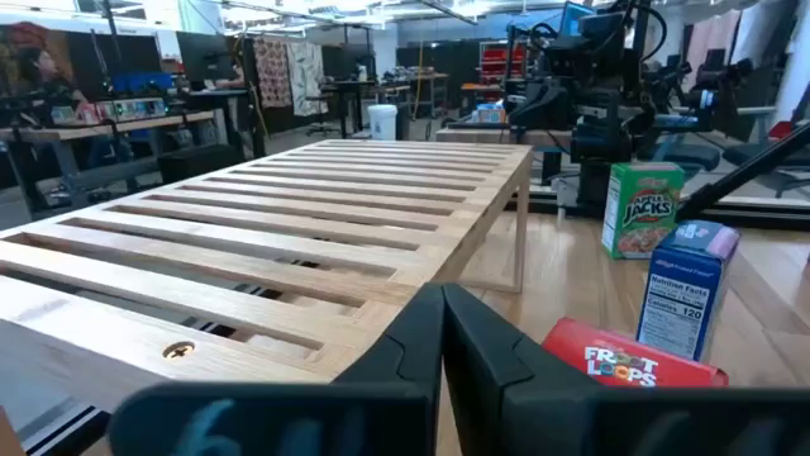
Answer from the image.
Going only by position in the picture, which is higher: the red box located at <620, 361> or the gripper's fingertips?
The gripper's fingertips

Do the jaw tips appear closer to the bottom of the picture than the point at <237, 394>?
No

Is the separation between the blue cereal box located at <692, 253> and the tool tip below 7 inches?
No

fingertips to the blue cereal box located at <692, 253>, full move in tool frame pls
Right 7.3 inches, down 2.2 inches, forward 6.4 inches

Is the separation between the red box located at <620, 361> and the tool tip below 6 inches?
Yes

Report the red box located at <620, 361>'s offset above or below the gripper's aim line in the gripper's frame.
Down 2.3 inches

